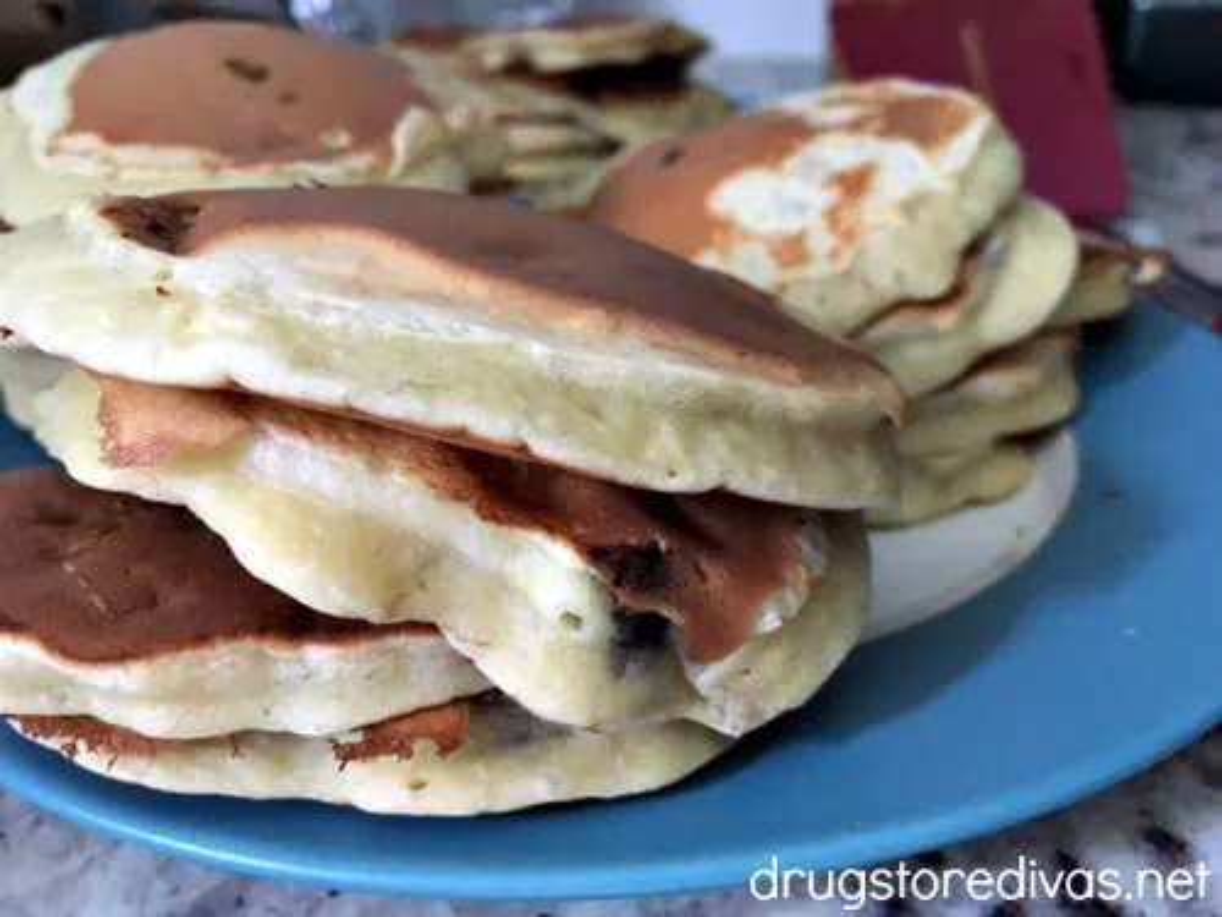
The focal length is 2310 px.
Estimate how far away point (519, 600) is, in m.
0.27
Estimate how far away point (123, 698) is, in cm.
27.0
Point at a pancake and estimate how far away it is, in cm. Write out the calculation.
Location: (497, 551)
Edge pixels: (42, 426), (849, 646)
Apparent span = √((849 − 42)² + (646 − 426)²) = 836 px
Real span ≈ 9.8 cm
Depth = focal length × real span / apparent span = 2310 × 9.8 / 836 = 27.1 cm
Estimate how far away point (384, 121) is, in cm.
39.8
